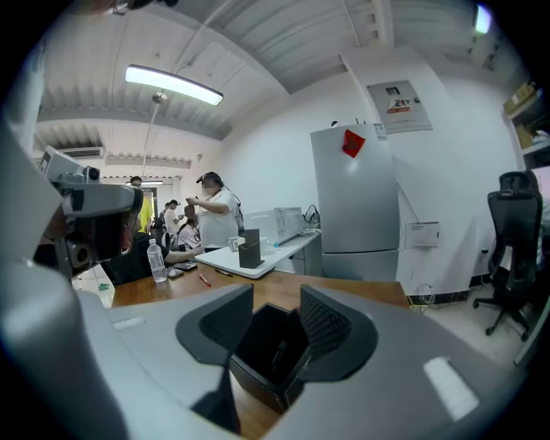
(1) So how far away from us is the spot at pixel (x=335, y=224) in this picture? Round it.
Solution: around 0.8 meters
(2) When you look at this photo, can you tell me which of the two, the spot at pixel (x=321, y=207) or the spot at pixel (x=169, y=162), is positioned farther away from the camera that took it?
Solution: the spot at pixel (x=169, y=162)
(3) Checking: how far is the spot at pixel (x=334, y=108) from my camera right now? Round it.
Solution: around 1.2 meters
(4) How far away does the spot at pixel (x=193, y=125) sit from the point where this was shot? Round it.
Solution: around 1.9 meters
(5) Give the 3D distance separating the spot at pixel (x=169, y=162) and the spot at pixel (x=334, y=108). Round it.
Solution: around 4.2 meters
